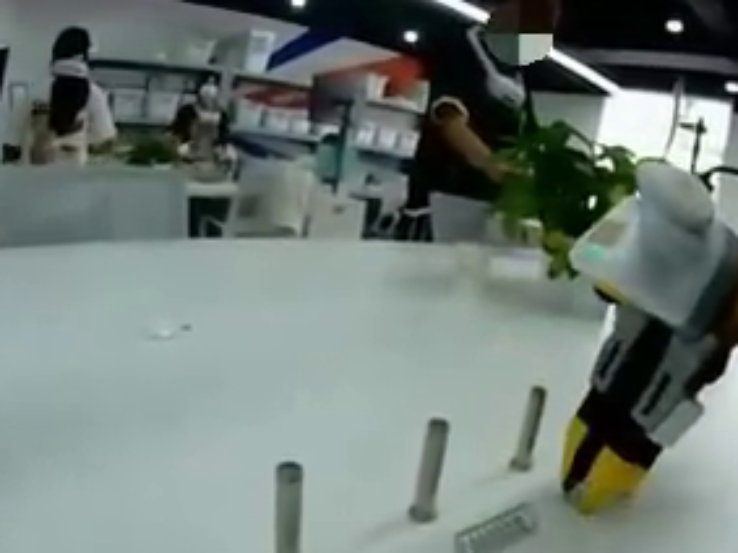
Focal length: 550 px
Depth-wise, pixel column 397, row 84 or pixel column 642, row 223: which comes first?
pixel column 642, row 223

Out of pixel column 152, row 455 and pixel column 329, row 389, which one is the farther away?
pixel column 329, row 389

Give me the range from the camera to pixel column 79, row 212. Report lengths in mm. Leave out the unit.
1093

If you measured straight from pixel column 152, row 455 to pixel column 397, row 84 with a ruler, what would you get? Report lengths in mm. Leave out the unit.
5548

